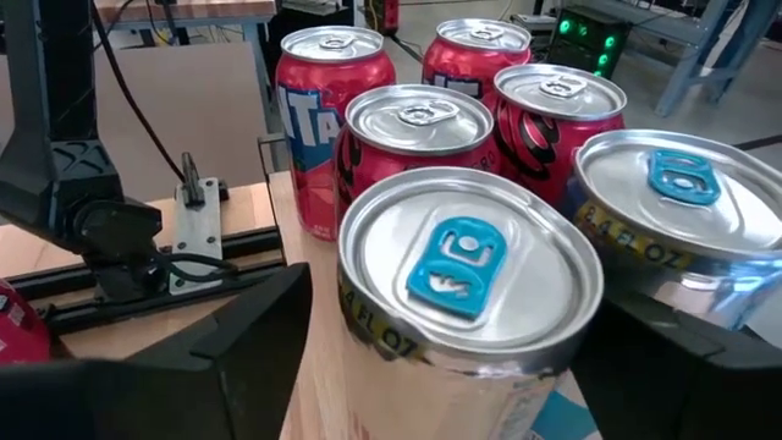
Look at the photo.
**Question:** Would a person facing the camera see the blue-and-silver can at column 675, row 207 to the left of the red cola can at column 419, row 126?
**Answer:** yes

**Question:** Would the blue-and-silver can at column 675, row 207 need a longer hook than the red cola can at column 419, row 126 to pull it in to the camera?
**Answer:** no

**Question:** Seen from the camera, does reaching the red cola can at column 419, row 126 from its right put the hand between the blue-and-silver can at column 675, row 207 and the red cola can at column 419, row 126?
**Answer:** yes

**Question:** Which of the blue-and-silver can at column 675, row 207 or the red cola can at column 419, row 126 survives longer if the picture is cropped downward from its top?
**Answer:** the blue-and-silver can

**Question:** With a depth crop keeping only points farther than some threshold, which of the red cola can at column 419, row 126 or the blue-and-silver can at column 675, row 207 could be kept while the other is removed?
**Answer:** the red cola can

